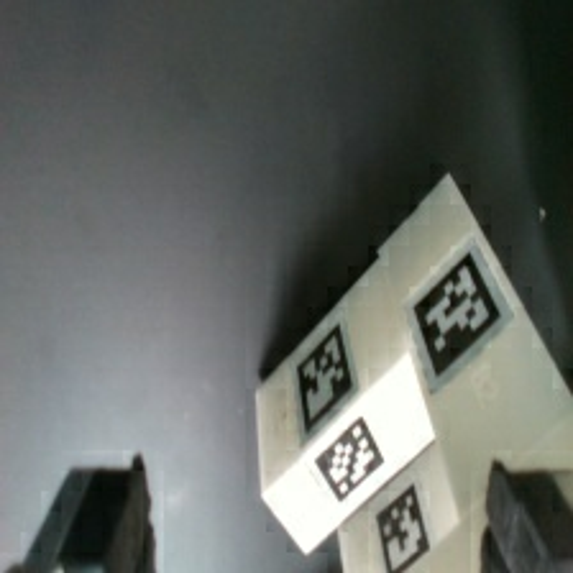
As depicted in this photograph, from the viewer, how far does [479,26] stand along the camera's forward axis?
0.134 m

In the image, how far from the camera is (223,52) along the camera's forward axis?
0.423 feet

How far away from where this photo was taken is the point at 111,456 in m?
0.178

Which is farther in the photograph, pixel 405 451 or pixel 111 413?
pixel 111 413

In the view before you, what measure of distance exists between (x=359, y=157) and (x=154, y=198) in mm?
73

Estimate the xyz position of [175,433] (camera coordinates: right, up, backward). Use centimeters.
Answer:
(-5.0, -3.7, -17.7)

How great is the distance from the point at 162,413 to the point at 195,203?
0.194 feet

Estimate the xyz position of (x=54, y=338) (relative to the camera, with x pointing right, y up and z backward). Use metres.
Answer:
(-0.091, -0.012, -0.156)

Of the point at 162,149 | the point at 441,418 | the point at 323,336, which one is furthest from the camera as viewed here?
the point at 323,336

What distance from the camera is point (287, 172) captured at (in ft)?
0.471

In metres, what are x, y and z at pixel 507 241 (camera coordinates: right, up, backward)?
(0.087, 0.009, -0.162)

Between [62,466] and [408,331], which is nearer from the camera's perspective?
[408,331]

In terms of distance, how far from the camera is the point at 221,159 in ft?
0.458

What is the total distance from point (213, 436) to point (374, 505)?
0.262ft

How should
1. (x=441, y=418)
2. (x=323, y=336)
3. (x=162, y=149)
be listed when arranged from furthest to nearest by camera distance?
(x=323, y=336) > (x=162, y=149) > (x=441, y=418)

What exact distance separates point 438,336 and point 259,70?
0.074 m

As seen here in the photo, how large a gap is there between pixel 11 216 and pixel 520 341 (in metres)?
0.162

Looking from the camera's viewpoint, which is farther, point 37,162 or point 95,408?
point 95,408

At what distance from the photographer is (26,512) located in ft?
0.602

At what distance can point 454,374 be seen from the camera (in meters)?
0.119

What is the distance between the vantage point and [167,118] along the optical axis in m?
0.134

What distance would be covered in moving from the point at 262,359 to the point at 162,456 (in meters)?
0.053

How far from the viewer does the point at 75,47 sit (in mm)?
124
